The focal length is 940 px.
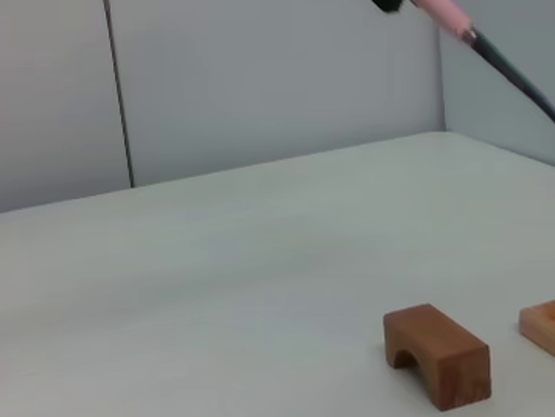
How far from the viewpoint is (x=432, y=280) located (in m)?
0.616

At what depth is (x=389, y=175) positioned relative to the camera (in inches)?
33.58

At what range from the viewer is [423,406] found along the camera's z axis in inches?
18.47

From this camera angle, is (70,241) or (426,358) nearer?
(426,358)

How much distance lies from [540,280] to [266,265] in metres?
0.190

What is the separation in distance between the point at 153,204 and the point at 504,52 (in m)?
0.349

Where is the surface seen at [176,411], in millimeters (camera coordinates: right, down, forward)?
(-51, 104, 490)

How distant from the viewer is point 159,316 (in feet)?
1.975

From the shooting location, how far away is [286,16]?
90.8 cm

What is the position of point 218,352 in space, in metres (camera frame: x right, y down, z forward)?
(-0.034, 0.083, 0.547)

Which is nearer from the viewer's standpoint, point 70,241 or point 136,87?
point 70,241

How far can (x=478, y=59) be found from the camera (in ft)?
2.956

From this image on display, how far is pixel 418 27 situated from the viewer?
37.44 inches

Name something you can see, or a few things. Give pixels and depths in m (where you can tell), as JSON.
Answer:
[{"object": "blocks", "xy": [445, 357], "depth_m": 0.454}, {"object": "spoon", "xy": [541, 105]}]

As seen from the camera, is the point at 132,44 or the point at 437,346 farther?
the point at 132,44

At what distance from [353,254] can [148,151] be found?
0.304 m

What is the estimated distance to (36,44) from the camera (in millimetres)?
846
